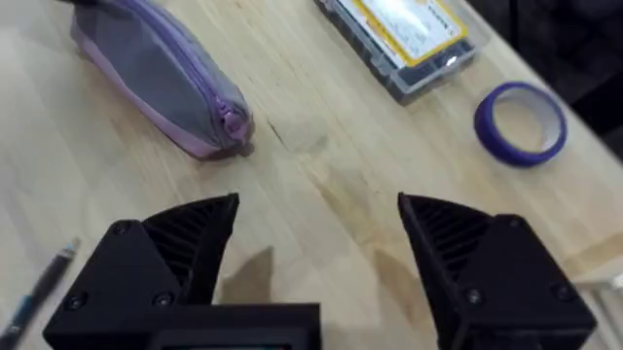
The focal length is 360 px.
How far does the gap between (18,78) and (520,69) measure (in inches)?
22.60

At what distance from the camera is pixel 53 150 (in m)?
0.35

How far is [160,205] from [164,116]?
86mm

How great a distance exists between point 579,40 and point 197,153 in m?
1.94

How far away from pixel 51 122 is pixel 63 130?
0.64 inches

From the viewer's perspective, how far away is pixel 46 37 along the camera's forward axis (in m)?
0.39

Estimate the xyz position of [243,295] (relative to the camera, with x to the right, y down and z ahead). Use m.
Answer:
(-0.065, 0.115, 0.325)

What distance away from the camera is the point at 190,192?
0.35 metres

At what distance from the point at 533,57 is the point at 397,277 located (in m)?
1.64

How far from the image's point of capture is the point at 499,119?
1.358 feet

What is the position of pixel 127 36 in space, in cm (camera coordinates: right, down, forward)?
(-16.7, -11.8, 31.4)

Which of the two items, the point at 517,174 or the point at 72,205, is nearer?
the point at 72,205

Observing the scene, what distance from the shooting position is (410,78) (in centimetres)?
38.1

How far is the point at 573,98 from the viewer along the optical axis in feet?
5.03

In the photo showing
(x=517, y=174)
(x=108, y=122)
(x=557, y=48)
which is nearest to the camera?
(x=108, y=122)

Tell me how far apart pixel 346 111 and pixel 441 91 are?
120 mm

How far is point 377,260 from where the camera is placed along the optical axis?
1.140ft

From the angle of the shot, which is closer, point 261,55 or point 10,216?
point 10,216

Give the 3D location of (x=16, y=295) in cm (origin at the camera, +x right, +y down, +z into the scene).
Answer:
(-25.8, 10.8, 30.6)

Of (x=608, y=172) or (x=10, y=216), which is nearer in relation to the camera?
(x=10, y=216)

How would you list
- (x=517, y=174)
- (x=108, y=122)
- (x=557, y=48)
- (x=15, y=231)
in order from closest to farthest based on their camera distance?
(x=15, y=231), (x=108, y=122), (x=517, y=174), (x=557, y=48)

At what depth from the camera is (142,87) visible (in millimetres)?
334

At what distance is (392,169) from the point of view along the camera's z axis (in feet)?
1.25
